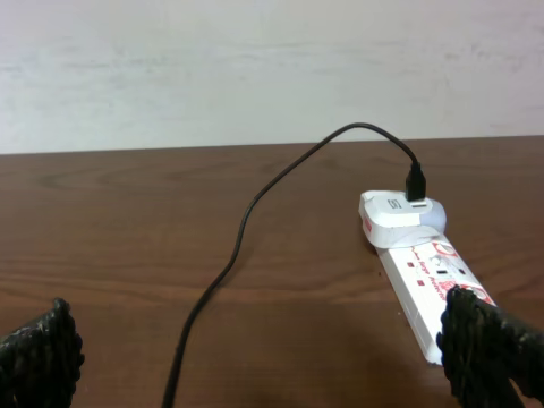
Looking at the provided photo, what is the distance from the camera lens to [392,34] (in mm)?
539

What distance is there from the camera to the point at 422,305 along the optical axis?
28.3cm

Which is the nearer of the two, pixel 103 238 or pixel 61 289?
pixel 61 289

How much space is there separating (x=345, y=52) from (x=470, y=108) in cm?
22.6

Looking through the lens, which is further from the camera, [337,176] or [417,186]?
[337,176]

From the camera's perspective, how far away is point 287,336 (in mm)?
292

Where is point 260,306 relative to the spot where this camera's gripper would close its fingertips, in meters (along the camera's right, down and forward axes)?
(-0.005, 0.054, 0.222)

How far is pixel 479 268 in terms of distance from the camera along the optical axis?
355mm

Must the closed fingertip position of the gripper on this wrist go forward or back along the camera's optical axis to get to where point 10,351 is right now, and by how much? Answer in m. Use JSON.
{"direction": "back", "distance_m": 0.024}

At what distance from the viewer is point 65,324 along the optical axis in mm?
87

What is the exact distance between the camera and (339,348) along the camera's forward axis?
0.923 ft

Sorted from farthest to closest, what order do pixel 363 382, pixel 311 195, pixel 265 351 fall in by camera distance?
pixel 311 195, pixel 265 351, pixel 363 382

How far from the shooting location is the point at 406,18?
0.529 m

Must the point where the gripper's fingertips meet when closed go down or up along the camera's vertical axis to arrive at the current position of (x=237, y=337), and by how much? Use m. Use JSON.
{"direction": "down", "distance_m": 0.071}

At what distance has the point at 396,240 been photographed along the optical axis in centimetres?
33.5

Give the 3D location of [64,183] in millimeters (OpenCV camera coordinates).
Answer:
(-304, -31, 518)

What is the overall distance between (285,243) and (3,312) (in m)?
0.271

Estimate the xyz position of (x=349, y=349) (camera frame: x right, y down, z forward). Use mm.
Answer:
(58, 110, 280)

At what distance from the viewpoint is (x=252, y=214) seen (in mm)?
440

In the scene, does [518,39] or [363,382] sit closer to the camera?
[363,382]

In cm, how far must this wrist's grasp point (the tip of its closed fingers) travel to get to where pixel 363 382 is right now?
19.8

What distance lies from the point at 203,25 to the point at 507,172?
470 millimetres

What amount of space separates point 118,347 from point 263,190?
0.850ft

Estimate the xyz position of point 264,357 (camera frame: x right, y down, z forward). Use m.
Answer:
(-0.006, 0.115, 0.275)

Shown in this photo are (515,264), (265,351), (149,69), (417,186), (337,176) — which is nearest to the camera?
(265,351)

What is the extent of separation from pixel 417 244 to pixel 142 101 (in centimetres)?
46.1

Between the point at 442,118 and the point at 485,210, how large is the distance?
0.226 m
